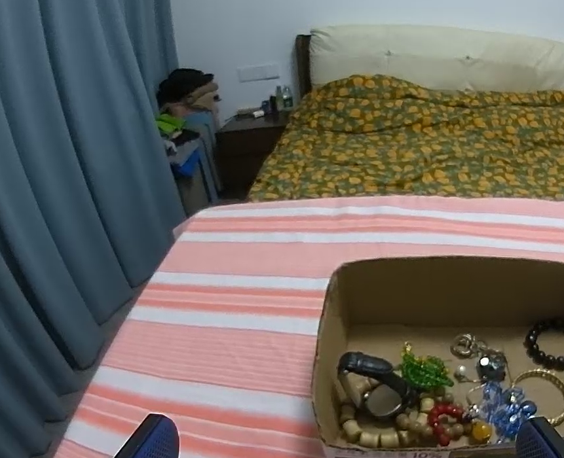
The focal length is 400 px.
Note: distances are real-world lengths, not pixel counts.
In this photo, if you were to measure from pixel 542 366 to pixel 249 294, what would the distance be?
1.097 ft

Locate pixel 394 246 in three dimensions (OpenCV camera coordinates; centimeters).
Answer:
(14.7, 2.2, 51.9)

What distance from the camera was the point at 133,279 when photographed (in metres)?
1.751

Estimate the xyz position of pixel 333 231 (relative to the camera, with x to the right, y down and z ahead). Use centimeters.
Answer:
(7.3, 0.4, 57.3)

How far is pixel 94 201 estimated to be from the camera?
1558 millimetres

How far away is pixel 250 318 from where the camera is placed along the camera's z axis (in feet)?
1.445

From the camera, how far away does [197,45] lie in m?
2.189

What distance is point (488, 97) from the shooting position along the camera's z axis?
1783mm

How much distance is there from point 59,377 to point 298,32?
1.978 m

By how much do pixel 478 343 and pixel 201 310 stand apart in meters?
0.312

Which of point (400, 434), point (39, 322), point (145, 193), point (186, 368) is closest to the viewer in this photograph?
point (400, 434)

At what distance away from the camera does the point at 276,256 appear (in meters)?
0.538

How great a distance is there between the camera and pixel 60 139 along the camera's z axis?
130.9 centimetres

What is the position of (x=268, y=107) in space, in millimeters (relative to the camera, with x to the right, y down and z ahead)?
(-92, -713, 2305)

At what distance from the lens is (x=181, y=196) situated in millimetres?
2064

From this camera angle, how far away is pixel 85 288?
1.477 m

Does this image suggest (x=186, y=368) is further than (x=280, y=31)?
No

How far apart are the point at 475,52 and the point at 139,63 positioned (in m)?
1.665

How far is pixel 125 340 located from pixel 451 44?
2010mm

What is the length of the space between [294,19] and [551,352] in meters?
2.123

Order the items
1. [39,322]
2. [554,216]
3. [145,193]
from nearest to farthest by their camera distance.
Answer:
1. [554,216]
2. [39,322]
3. [145,193]

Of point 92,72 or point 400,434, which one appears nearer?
point 400,434

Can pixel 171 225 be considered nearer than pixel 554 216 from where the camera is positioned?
No
